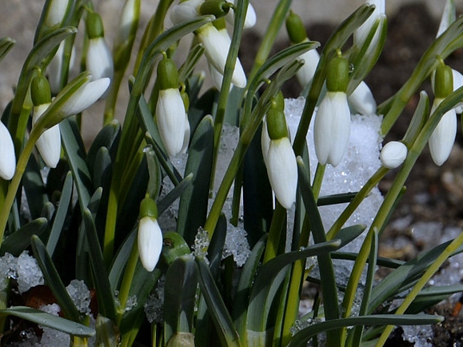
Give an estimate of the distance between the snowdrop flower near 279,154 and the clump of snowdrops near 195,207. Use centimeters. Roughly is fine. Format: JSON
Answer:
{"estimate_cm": 4}
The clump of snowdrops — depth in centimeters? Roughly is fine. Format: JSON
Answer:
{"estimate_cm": 30}
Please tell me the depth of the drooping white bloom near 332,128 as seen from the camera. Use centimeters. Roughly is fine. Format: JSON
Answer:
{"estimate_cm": 26}
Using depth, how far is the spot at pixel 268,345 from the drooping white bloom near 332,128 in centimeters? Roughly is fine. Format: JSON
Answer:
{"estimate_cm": 8}
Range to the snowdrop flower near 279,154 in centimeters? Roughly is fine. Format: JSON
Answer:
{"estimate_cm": 26}
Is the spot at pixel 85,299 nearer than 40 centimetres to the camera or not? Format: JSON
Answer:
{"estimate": true}
